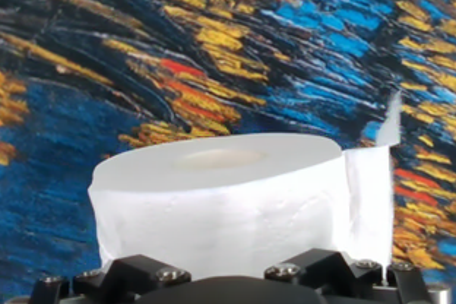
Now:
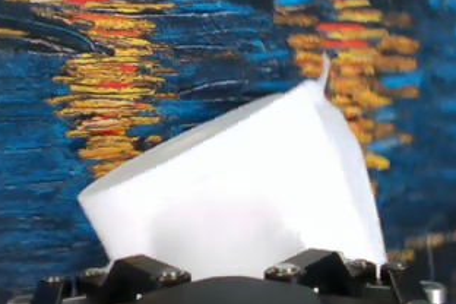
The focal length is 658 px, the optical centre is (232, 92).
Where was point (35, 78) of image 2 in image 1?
[102, 129]
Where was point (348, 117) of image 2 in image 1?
hidden
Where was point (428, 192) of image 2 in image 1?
out of view
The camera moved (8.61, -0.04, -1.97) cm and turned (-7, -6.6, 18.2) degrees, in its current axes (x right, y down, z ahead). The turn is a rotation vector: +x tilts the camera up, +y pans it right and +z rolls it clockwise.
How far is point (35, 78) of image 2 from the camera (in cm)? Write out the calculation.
Match in image 1: (102, 129)
Lens distortion: small
With the camera's turn undone = (102, 129) rotated by (7, 6.6, -18.2) degrees = (184, 76)
Shift in x = 184 - 35 = 149 px
Pixels from centre = 184 - 232 = -48 px
Depth = (focal length * move right - pixels from centre * move ahead) / shift = (658 * 8.61 - (-48) * (-1.97)) / 149 = (5665.38 - 94.56) / 149 = 5570.82 / 149 = 37.4 cm
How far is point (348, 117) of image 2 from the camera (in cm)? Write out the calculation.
Match in image 1: hidden, so can't triangulate
Estimated depth ~ 38.6 cm
